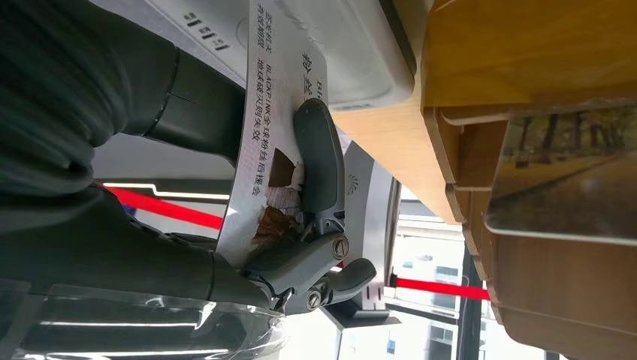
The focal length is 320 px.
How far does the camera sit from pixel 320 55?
0.455 ft

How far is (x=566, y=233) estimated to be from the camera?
59mm

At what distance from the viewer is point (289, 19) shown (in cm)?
12.2

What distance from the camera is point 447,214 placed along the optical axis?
53.2 centimetres

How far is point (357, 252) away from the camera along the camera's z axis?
1.262 meters

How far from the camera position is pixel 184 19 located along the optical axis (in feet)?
0.443

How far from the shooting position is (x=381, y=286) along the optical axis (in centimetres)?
135.8
